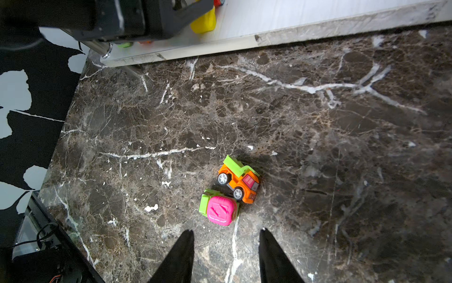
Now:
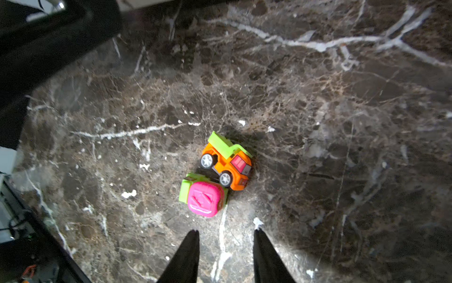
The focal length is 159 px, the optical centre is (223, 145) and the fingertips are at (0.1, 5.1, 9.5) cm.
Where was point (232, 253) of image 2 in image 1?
[243, 260]
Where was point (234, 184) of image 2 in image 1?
[245, 198]
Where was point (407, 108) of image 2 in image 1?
[379, 138]
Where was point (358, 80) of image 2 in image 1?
[341, 116]
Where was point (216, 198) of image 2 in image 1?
[231, 209]
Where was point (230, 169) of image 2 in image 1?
[242, 186]
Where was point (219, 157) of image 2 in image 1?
[233, 176]
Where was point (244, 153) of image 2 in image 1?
[253, 173]
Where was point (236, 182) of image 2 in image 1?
[246, 196]
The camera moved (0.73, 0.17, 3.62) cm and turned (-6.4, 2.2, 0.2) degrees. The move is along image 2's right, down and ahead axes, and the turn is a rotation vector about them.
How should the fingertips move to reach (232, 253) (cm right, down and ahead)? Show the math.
Same point in image 1: (243, 260)
Lens distortion: small
With the camera's turn undone = (243, 260) rotated by (6.4, -2.2, -0.2) degrees = (236, 234)
Shift in y = 234 − 253 = -19 px
Pixels from centre = 234 − 145 = 89 px
Depth = (focal length × move down − pixels from centre × move ahead) ÷ shift = (159 × 0.17 − 89 × 3.62) ÷ (-19) = (27.03 − 322.18) ÷ (-19) = -295.15 ÷ (-19) = 15.5 cm
Right of the camera ≈ 0.9 cm
Down from the camera ≈ 9.8 cm
Offset = (right, down, depth) − fingertips = (0.9, 9.8, 15.5) − (0.1, 5.1, 9.5) = (0.8, 4.7, 6.0) cm
Between the fingers? no
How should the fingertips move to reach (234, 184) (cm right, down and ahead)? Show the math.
Same point in image 1: (245, 198)
Lens distortion: small
With the camera's turn undone = (245, 198) rotated by (6.4, -2.2, -0.2) degrees = (238, 179)
Shift in y = 179 − 184 = -5 px, too small to triangulate
Estimated depth ≈ 12.6 cm
Right of the camera ≈ 0.9 cm
Down from the camera ≈ 2.9 cm
Offset = (right, down, depth) − fingertips = (0.9, 2.9, 12.6) − (0.1, 5.1, 9.5) = (0.8, -2.2, 3.1) cm
Between the fingers? no
